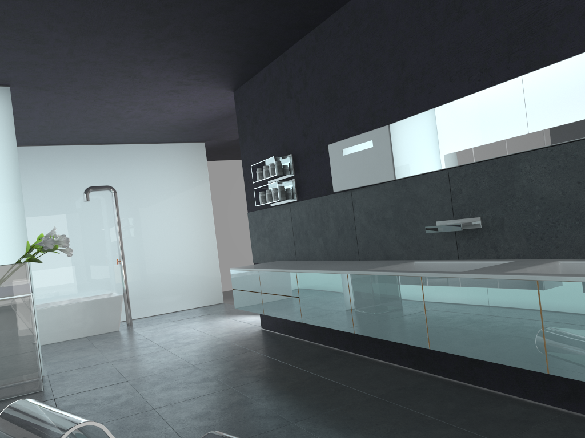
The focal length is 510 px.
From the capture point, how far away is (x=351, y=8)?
17.1 feet

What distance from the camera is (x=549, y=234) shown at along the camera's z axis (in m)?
3.53

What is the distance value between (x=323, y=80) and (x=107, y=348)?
17.3 ft

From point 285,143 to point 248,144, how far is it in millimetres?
1166

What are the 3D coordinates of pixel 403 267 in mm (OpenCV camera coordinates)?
(1002, 336, 4567)

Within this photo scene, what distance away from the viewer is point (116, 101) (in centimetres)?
780

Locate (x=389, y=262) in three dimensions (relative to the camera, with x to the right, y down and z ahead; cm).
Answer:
(93, 31, 489)

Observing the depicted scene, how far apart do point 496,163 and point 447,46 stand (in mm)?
1100

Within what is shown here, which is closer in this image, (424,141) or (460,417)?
(460,417)

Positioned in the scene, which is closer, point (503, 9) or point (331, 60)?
point (503, 9)

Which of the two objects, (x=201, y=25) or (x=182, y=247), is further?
(x=182, y=247)

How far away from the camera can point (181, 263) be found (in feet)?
37.3

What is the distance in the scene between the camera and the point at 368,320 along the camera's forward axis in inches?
168

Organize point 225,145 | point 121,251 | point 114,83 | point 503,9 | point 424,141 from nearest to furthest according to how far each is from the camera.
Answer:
1. point 503,9
2. point 424,141
3. point 114,83
4. point 121,251
5. point 225,145

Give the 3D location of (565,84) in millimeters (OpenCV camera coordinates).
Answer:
(1781, -951, 3307)

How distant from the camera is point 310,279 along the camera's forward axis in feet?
16.5

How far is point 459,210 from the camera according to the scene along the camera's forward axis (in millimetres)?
4218

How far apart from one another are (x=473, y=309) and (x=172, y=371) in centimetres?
395

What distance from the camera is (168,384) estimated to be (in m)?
5.46

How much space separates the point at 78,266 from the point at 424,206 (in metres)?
8.08

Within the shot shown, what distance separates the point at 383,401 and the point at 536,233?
71.0 inches

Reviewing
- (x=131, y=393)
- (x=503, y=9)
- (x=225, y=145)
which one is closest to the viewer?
(x=503, y=9)

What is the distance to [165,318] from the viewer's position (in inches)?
411
